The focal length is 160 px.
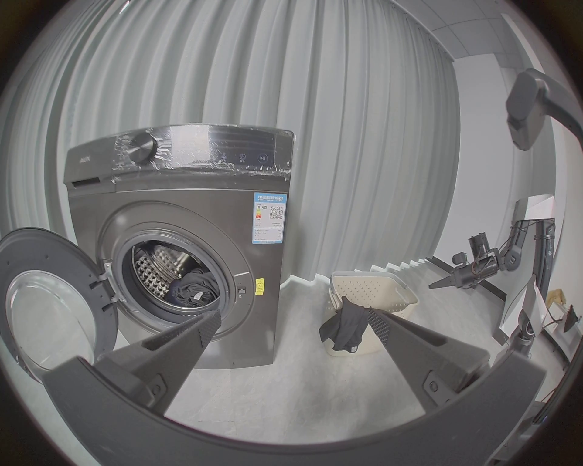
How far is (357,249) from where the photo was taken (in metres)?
1.204

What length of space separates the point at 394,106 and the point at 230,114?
1.128 m

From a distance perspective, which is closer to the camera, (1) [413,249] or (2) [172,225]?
(2) [172,225]

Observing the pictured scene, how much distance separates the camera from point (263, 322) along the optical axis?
1.431 ft

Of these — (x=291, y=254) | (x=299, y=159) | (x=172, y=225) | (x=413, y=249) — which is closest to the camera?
(x=172, y=225)

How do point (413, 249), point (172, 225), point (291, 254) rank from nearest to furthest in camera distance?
point (172, 225) → point (291, 254) → point (413, 249)

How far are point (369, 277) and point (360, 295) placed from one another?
0.119 meters

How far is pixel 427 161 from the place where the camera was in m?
1.038

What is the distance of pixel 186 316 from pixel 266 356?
0.338 metres

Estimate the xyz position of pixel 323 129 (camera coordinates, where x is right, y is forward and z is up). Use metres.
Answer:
(0.191, 0.829, 0.617)

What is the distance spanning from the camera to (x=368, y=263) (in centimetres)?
130.5

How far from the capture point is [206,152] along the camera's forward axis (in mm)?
245

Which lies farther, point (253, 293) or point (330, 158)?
point (330, 158)

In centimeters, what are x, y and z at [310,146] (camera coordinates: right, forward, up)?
(11.5, 89.0, 52.4)

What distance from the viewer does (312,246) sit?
3.551 ft

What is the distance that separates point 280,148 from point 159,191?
0.251 meters

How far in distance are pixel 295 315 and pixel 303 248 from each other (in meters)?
0.454

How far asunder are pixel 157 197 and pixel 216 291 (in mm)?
397

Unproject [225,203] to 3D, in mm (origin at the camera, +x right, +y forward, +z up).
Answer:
(-129, 292, 56)

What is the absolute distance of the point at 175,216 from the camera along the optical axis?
28.2 cm

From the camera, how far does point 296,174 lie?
84.3 cm

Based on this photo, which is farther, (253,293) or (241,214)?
(253,293)

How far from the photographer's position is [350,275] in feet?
2.403
